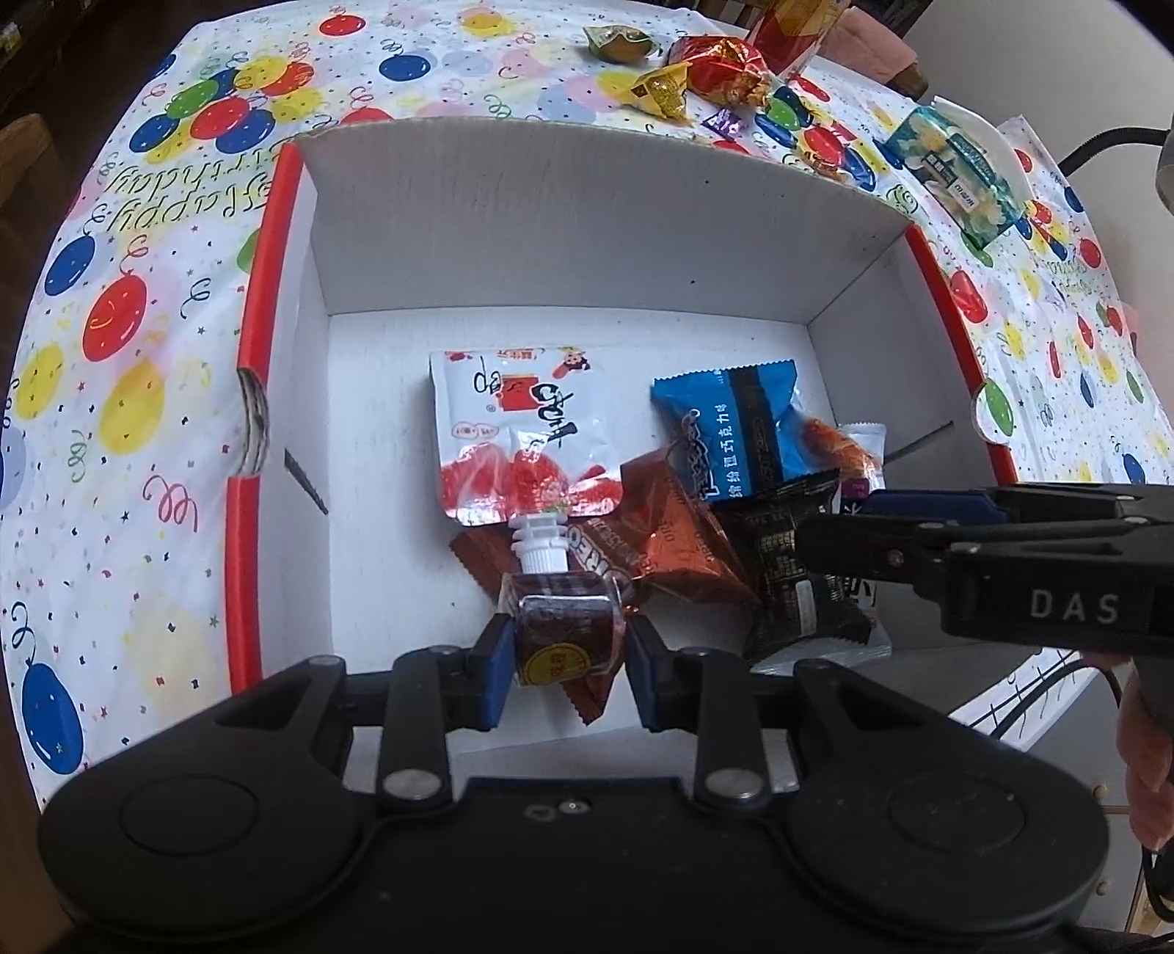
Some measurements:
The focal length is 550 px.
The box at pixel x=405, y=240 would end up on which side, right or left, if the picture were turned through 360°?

Left

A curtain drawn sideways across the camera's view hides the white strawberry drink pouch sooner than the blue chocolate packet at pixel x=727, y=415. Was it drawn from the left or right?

Left

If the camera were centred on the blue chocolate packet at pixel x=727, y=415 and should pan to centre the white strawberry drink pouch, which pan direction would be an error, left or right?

Right

